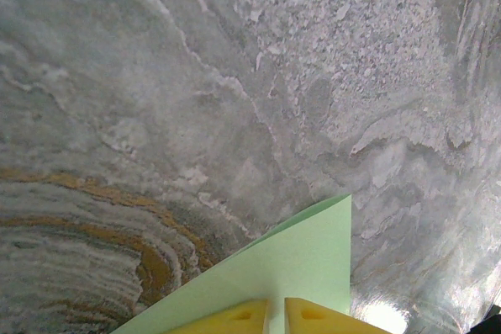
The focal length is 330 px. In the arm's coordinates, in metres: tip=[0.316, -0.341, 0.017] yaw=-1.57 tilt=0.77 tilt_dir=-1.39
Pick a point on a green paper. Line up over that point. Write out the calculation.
Green paper: at (300, 259)
Where the gripper would land: (267, 311)
Error right in the picture ≈ 0.013 m
Error up in the picture ≈ 0.013 m
Picture right, in the arm's axes = (cos(yaw), sin(yaw)) = (cos(-1.57), sin(-1.57)) = (0.001, -1.000)
Picture up, in the arm's axes = (-sin(yaw), cos(yaw)) = (1.000, 0.001)
Move = error right × picture right + error up × picture up = 0.013 × (0.001, -1.000) + 0.013 × (1.000, 0.001) = (0.013, -0.013) m
Goal = tip + move = (0.316, -0.341) + (0.013, -0.013) = (0.329, -0.354) m
Distance to move = √(0.013² + (-0.013)²) = 0.018 m
Lined up before moving (within 0.02 m)? 0.018 < 0.02, so yes
